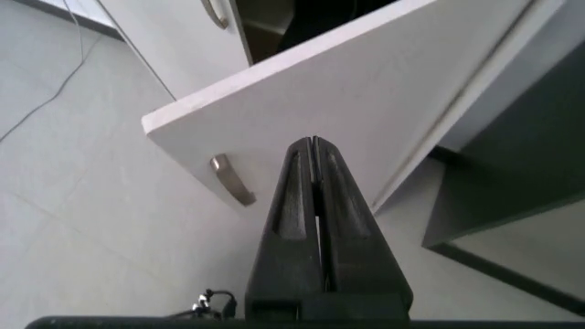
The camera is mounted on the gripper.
**What's the depth to the spot at [200, 302]? Roughly is fine. Say it as you would aloud.**
Ninety-five centimetres.

**Straight-line distance, the spot at [166, 175] to the spot at [15, 145]? Roughly is fine. Say it as you would aloud.**
Eighty centimetres.

**the depth at the spot at [24, 272]? Roughly is fine. Say it as you would aloud.**
One hundred fourteen centimetres.

**Tell me if the spot at [15, 145] is farther away than the spot at [166, 175].**
Yes.

**What is the Euclidean distance between the spot at [200, 302] and the spot at [24, 272]? Roughly is fine. Say it as you would aloud.**
Seventy-six centimetres.

